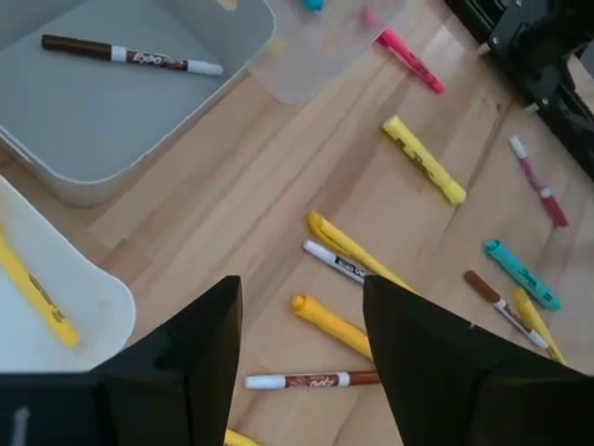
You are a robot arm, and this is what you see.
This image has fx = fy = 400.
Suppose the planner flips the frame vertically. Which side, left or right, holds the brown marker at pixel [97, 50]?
left
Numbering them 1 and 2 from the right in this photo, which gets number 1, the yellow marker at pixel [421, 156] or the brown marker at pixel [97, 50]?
the yellow marker
